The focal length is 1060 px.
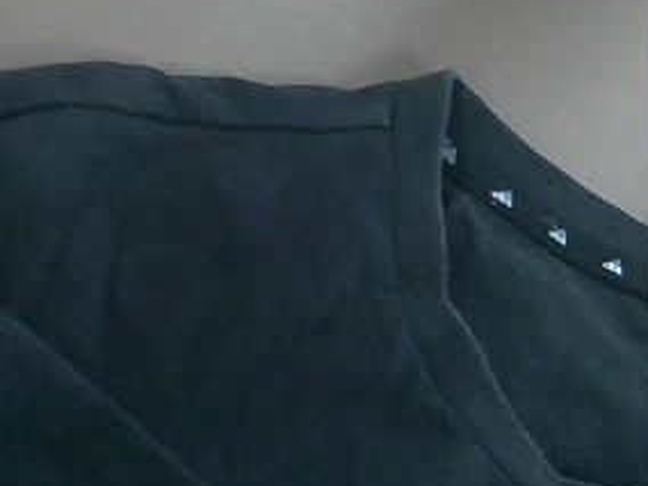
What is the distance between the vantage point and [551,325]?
301 mm

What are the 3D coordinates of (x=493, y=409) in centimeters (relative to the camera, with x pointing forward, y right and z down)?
(28.3, 4.4, 4.3)

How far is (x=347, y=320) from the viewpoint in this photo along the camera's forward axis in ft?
0.893

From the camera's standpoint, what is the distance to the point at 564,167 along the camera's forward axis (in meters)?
0.325

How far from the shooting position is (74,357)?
242 mm

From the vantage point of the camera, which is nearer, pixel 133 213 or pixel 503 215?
pixel 133 213

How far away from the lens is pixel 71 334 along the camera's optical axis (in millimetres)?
243

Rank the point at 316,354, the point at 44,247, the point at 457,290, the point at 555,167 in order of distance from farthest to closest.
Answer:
the point at 555,167 → the point at 457,290 → the point at 316,354 → the point at 44,247

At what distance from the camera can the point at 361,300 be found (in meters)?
0.275

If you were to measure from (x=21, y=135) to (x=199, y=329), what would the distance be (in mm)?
62

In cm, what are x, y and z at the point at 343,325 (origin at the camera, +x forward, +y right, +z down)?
(27.2, 0.5, 2.1)

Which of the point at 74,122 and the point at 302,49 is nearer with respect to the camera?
the point at 74,122

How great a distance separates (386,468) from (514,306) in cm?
6.2

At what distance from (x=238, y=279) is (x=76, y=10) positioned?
8.2 centimetres

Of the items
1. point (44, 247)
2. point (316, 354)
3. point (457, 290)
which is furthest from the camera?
point (457, 290)

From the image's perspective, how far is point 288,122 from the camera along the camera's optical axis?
279 millimetres

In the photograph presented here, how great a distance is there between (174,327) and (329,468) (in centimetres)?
5.1

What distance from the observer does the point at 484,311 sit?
0.962 ft

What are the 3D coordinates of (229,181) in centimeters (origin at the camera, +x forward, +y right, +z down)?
(26.9, -2.4, -1.6)

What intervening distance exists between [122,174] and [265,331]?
52mm

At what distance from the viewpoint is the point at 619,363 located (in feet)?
1.012

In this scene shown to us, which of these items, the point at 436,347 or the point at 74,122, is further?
the point at 436,347
